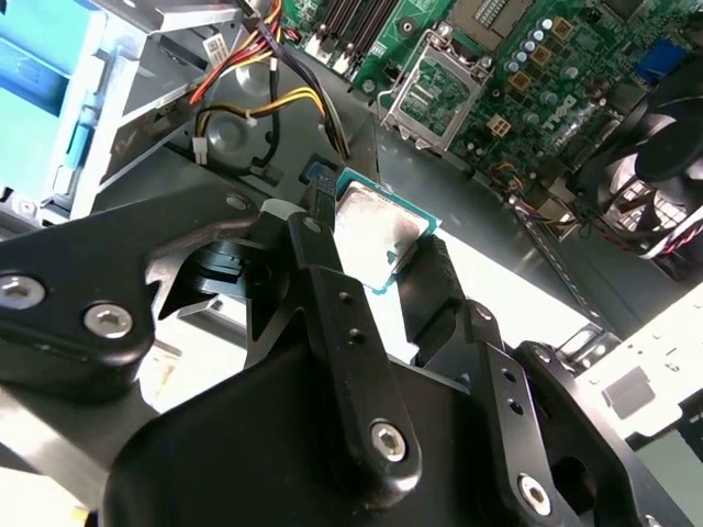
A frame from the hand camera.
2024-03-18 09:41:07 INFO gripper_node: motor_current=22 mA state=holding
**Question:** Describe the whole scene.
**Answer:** A black robotic gripper holds a small square chip with a metal top over an open computer case. Behind it are green circuit boards, an empty socket frame, a dark fan and bundles of coloured cables. Part of a light blue object shows in the upper left corner.

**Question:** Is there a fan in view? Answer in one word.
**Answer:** Yes

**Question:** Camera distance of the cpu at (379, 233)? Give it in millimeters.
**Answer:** 148

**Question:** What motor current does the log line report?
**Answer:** 22 mA

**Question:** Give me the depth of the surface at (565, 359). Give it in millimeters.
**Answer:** 230

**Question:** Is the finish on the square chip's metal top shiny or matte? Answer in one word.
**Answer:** Shiny

